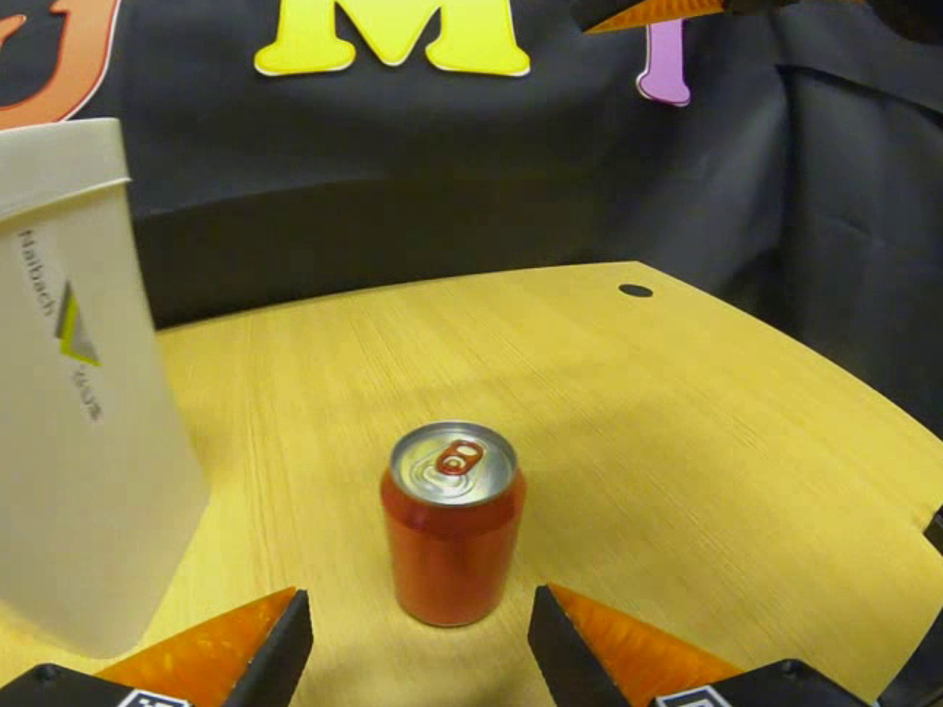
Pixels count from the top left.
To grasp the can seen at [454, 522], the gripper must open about 2.0 inches.
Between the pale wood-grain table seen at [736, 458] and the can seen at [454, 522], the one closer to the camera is the can.
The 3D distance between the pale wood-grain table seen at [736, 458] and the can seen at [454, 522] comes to 11.7 inches.
